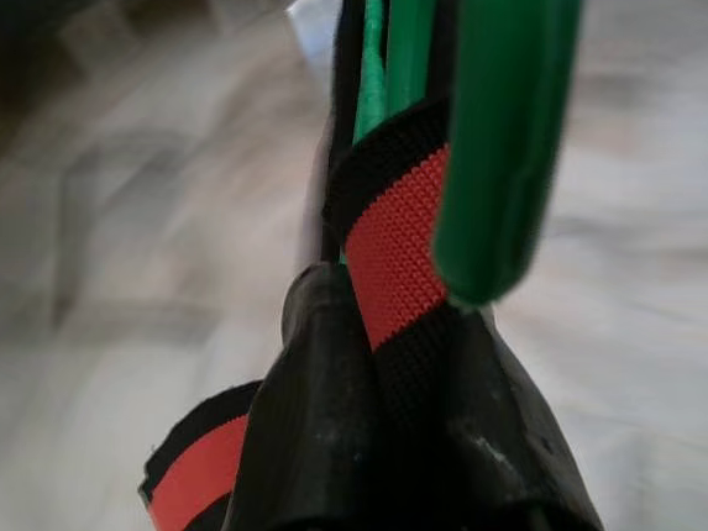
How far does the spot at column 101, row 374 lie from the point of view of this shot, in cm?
about 85.1 centimeters
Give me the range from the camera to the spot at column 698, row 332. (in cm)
about 77.9 centimeters
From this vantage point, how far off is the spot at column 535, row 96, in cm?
about 5.7 centimeters
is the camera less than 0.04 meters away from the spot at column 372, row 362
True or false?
false
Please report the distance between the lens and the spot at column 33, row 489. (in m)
about 0.788 meters
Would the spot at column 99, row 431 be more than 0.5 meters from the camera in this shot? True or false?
true
